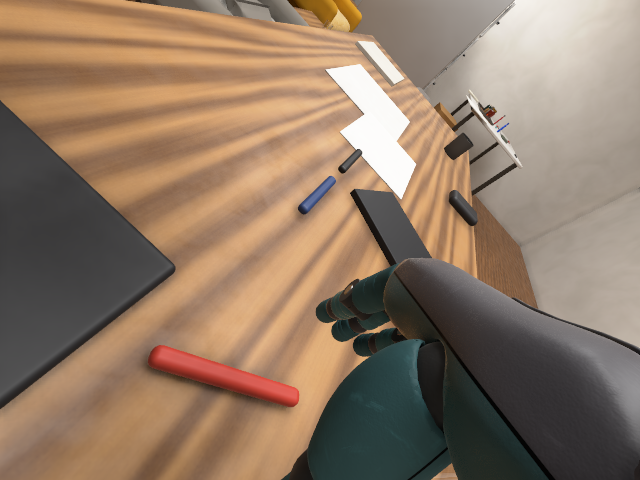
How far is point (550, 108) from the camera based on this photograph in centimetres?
400.5

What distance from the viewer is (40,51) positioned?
309 millimetres

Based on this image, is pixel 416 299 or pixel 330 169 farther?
pixel 330 169

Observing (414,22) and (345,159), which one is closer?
(345,159)

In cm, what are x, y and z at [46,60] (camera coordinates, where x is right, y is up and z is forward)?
(-26.3, 17.3, 30.8)

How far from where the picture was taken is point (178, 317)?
0.26 m

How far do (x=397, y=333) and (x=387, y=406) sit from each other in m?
0.10

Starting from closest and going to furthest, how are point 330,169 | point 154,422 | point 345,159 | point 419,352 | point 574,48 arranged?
point 419,352
point 154,422
point 330,169
point 345,159
point 574,48

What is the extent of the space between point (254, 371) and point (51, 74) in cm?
33.6

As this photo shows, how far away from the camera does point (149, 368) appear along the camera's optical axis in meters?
0.23

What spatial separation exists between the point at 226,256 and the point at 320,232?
0.528ft

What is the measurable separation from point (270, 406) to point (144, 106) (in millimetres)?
341

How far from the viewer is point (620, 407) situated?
46 millimetres

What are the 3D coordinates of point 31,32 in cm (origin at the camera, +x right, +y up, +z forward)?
(-28.2, 20.3, 31.3)

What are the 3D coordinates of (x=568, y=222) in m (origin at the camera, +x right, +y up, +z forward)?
(3.538, 0.249, 4.555)

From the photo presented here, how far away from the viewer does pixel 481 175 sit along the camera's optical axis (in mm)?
4663

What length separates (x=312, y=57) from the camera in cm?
83.6

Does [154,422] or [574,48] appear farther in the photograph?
[574,48]

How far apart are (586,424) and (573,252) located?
5.11 meters

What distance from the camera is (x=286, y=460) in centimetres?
25.7

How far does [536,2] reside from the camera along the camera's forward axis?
3593 mm

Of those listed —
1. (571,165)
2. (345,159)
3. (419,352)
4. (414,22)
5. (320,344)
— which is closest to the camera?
(419,352)

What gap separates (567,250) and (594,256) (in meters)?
0.40
